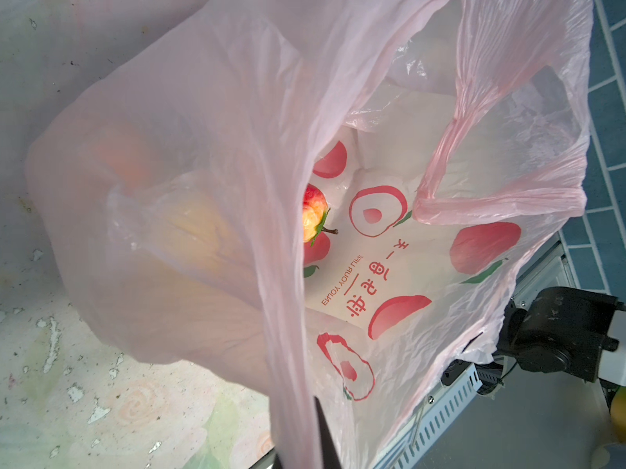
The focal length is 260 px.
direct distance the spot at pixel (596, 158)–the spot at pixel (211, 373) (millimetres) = 682
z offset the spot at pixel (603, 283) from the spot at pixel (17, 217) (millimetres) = 326
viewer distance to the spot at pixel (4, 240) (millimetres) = 198
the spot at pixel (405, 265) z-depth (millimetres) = 236
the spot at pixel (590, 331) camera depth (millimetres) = 270
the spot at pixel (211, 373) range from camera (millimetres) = 250
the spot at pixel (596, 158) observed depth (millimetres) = 478
